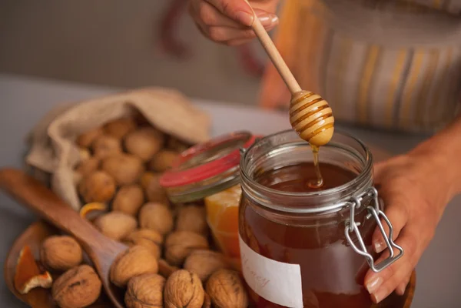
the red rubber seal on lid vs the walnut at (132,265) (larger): red rubber seal on lid
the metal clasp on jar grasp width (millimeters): 31
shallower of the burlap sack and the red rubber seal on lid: red rubber seal on lid
